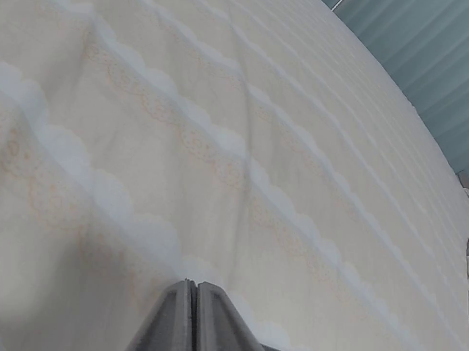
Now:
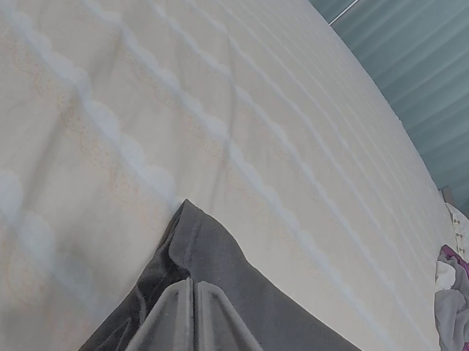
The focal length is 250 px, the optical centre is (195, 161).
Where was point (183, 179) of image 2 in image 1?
[190, 229]
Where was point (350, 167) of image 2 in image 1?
[382, 169]
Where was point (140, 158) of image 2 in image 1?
[124, 205]
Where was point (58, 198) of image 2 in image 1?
[2, 287]
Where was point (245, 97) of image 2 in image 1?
[262, 97]
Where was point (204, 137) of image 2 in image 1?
[216, 160]
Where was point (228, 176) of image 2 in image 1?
[252, 212]
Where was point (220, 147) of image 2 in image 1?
[238, 171]
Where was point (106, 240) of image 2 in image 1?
[82, 341]
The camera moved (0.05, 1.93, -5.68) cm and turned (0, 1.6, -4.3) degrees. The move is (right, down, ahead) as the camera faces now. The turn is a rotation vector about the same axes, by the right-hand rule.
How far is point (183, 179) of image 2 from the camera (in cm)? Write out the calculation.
Same point in image 1: (190, 229)
Lens distortion: small
Corrected for the turn = (190, 229) rotated by (0, -1.6, 4.3) degrees = (178, 228)
Disparity in y = 228 - 179 = 49 px
Pixels from centre = 228 - 161 = 67 px
Depth = (focal length · move down - pixels from centre · move ahead) / disparity = (250 · 1.93 - 67 · (-5.68)) / 49 = (482.5 - (-380.56)) / 49 = 863.06 / 49 = 17.6 cm
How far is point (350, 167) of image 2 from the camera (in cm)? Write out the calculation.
Same point in image 1: (382, 169)
Lens distortion: too large to triangulate
Depth by eye ≈ 34.8 cm
